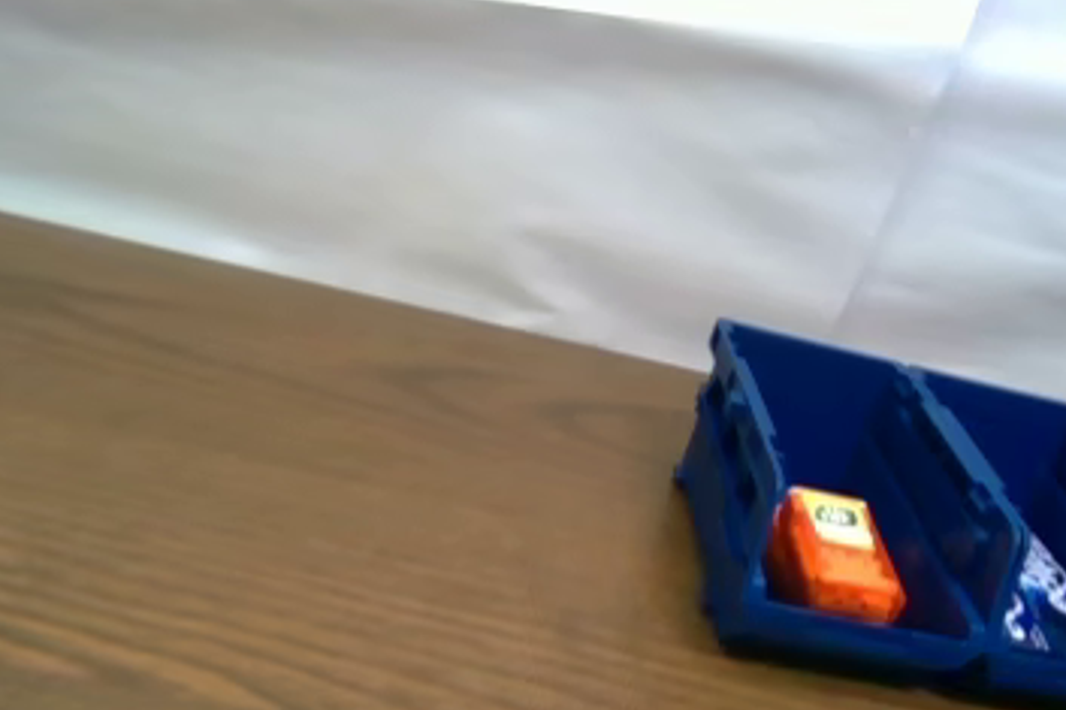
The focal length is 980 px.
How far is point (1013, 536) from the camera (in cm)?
36.5
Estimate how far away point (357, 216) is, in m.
0.578
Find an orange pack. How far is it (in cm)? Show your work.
Position in the image: (831, 569)
Opposite edges: (773, 538), (893, 568)
Span in the image = √((893 - 773)² + (568 - 538)²) = 124 px
Actual span ≈ 4.8 cm
Distance = focal length · actual span / span in the image = 980 · 4.8 / 124 = 37.9 cm
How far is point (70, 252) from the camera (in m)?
0.570
